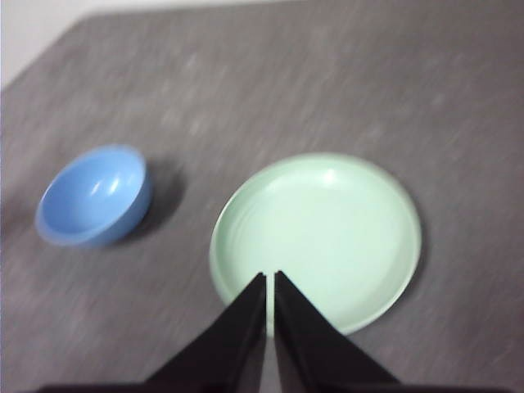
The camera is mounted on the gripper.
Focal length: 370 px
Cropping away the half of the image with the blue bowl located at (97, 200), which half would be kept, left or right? right
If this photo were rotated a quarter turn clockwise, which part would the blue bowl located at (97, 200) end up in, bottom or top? top
